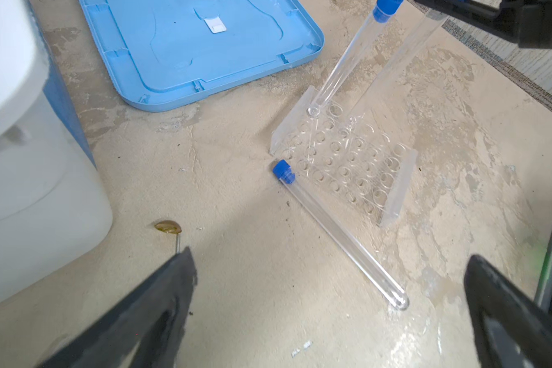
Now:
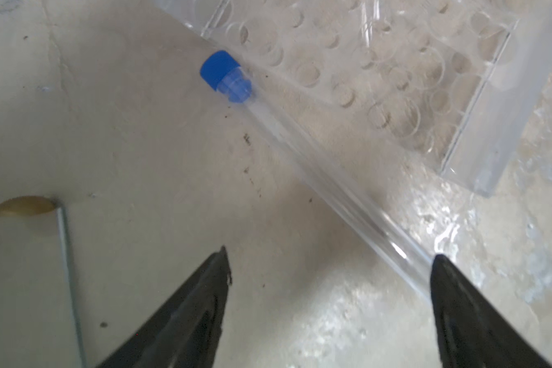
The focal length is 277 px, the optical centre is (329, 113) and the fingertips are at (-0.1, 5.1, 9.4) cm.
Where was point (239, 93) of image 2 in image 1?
[290, 179]
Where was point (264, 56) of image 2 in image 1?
[299, 165]
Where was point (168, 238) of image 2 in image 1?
[240, 256]
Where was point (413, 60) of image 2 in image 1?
[364, 174]
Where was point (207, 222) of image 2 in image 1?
[263, 247]
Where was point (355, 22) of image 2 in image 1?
[339, 156]
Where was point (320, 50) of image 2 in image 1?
[324, 165]
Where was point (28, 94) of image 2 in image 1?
[173, 171]
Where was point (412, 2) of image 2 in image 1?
[361, 151]
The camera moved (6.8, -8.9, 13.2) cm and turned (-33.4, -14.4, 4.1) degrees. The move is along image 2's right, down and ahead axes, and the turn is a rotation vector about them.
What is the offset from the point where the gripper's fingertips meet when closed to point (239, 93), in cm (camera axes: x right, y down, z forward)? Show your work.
Match in image 1: (290, 179)
Lens distortion: small
Without the rotation = (290, 179) rotated by (33.4, 14.4, -4.1) degrees = (361, 12)
Disparity in x = 361 − 239 = 122 px
Pixels from centre = 361 − 329 = 32 px
Depth = (focal length × move right − pixels from centre × move ahead) / disparity = (277 × 6.8 − 32 × 13.2) / 122 = (1883.6 − 422.4) / 122 = 1461.2 / 122 = 12.0 cm
Right of the camera = (x − centre x) × depth / focal length = (239 − 329) × 12.0 / 277 = -3.9 cm
Down from the camera = (y − centre y) × depth / focal length = (93 − 113) × 12.0 / 277 = -0.9 cm
From the fingertips = (right, down, depth) − fingertips = (-3.9, -0.9, 12.0) − (-0.1, 5.1, 9.4) = (-3.8, -6.0, 2.6) cm
Would the fingertips close on that exact spot? no
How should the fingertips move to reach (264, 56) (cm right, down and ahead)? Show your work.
Match in image 1: (299, 165)
Lens distortion: small
Without the rotation = (299, 165) rotated by (33.4, 14.4, -4.1) degrees = (369, -5)
Disparity in x = 369 − 264 = 105 px
Pixels from centre = 369 − 329 = 40 px
Depth = (focal length × move right − pixels from centre × move ahead) / disparity = (277 × 6.8 − 40 × 13.2) / 105 = (1883.6 − 528) / 105 = 1355.6 / 105 = 12.9 cm
Right of the camera ≈ -3.0 cm
Down from the camera ≈ -2.5 cm
From the fingertips = (right, down, depth) − fingertips = (-3.0, -2.5, 12.9) − (-0.1, 5.1, 9.4) = (-2.9, -7.6, 3.5) cm
Would the fingertips close on that exact spot? no
